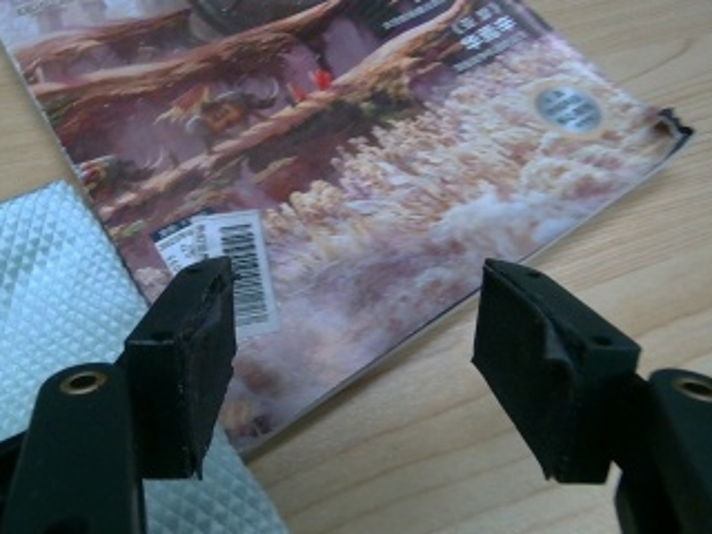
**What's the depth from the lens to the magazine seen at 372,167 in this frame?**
16 cm.

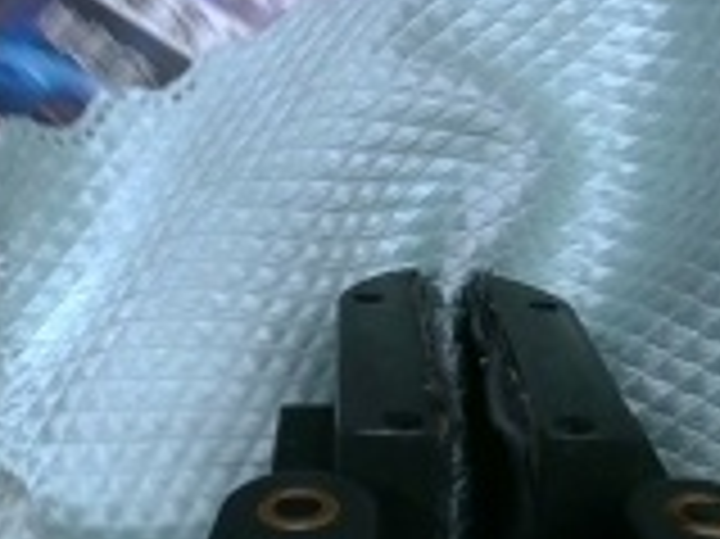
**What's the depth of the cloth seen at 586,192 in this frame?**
11 cm.

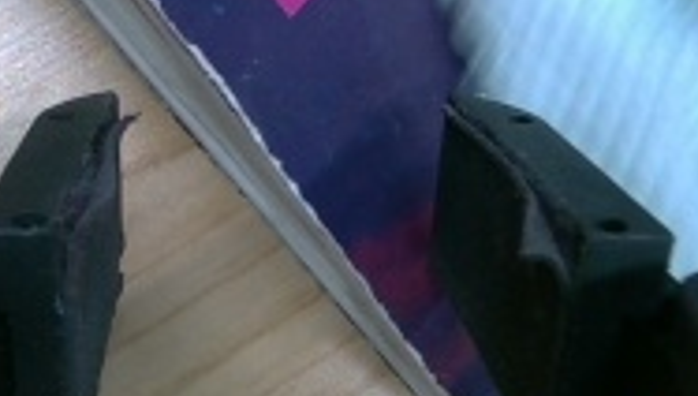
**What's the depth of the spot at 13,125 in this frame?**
11 cm.

